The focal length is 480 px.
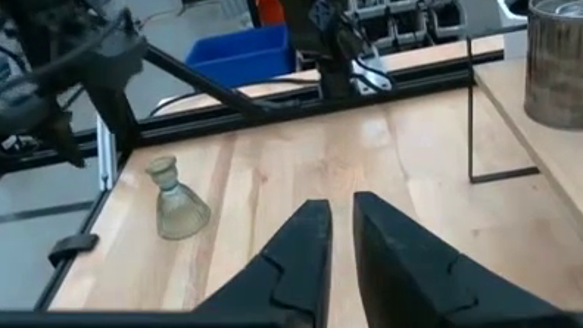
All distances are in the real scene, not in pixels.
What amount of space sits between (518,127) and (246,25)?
9.837ft

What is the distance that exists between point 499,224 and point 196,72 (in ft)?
1.617

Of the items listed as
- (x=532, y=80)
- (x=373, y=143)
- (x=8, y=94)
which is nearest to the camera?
(x=532, y=80)

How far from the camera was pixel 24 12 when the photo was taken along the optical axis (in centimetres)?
39.8

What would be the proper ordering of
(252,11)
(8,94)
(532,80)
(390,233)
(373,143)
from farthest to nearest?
1. (252,11)
2. (373,143)
3. (8,94)
4. (532,80)
5. (390,233)

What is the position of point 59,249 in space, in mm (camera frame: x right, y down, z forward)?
(-296, 108, 614)

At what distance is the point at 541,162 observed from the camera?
0.340 meters

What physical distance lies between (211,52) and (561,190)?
8.503 feet

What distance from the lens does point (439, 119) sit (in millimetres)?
691

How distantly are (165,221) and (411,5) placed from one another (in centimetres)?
216.8

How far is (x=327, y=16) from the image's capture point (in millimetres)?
676

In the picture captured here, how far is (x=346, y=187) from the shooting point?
1.988ft

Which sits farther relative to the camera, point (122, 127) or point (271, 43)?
point (271, 43)

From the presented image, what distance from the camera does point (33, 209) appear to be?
2.461 m

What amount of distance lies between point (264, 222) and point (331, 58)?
0.290m

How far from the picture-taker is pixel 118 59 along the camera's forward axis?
435 millimetres

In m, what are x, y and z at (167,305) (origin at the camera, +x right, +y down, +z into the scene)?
(-0.130, 0.147, 0.508)

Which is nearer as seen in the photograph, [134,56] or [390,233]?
[390,233]

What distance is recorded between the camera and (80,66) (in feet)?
1.407

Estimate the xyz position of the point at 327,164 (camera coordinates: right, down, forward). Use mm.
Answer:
(50, -1, 660)

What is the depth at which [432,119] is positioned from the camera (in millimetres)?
695

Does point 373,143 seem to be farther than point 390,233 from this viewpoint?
Yes

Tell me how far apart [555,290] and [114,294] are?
1.457ft
